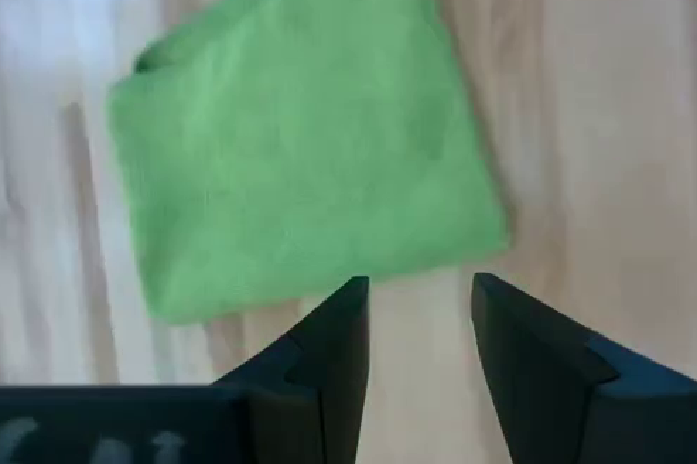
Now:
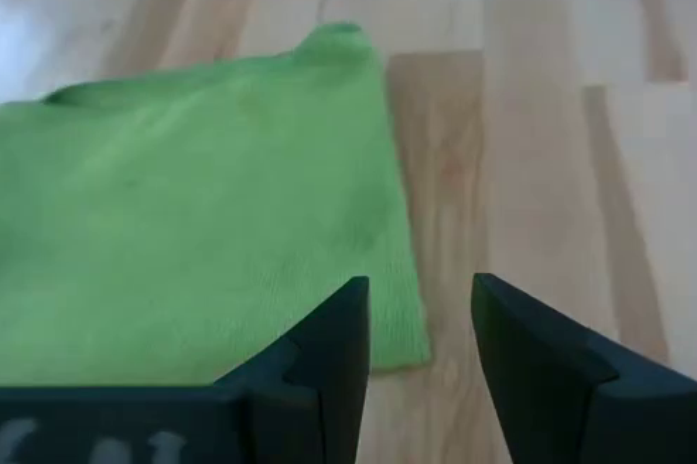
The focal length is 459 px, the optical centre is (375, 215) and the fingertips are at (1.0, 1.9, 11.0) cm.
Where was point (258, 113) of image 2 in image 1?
[301, 31]
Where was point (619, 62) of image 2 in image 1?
out of view
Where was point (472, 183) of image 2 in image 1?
[533, 48]
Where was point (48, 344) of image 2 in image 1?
[232, 274]
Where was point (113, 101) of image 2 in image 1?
[182, 51]
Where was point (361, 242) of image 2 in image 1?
[429, 150]
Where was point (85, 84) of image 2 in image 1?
[155, 45]
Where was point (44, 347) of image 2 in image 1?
[230, 276]
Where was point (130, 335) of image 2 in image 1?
[281, 259]
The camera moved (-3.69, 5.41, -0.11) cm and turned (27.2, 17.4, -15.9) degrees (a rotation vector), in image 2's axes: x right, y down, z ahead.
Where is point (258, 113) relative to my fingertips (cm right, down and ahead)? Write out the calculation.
Same point in image 1: (301, 31)
Lens distortion: small
Corrected for the turn = (301, 31) rotated by (-27.2, -17.4, 15.9) degrees = (183, 219)
Shift in y = 219 − 113 = 106 px
Pixels from centre = 219 − 215 = 4 px
Depth = (focal length × move down − pixels from centre × move ahead) ÷ shift = (459 × 5.41 − 4 × (-0.11)) ÷ 106 = (2483.19 − (-0.44)) ÷ 106 = 2483.63 ÷ 106 = 23.4 cm
Right of the camera = (x − centre x) × depth ÷ focal length = (258 − 375) × 23.4 ÷ 459 = -6.0 cm
Down from the camera = (y − centre y) × depth ÷ focal length = (113 − 215) × 23.4 ÷ 459 = -5.2 cm
Offset = (right, down, depth) − fingertips = (-6.0, -5.2, 23.4) − (1.0, 1.9, 11.0) = (-7.0, -7.1, 12.4) cm
Would closing now pinch that exact spot? no
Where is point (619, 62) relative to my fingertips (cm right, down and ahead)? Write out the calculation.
Same point in image 1: out of view, so can't triangulate
Depth ≈ 22.6 cm
Right of the camera = (x − centre x) × depth ÷ focal length = (619 − 375) × 22.6 ÷ 459 = 12.0 cm
Down from the camera = (y − centre y) × depth ÷ focal length = (62 − 215) × 22.6 ÷ 459 = -7.5 cm
Offset = (right, down, depth) − fingertips = (12.0, -7.5, 22.6) − (1.0, 1.9, 11.0) = (11.0, -9.4, 11.6) cm
Would closing now pinch that exact spot? no
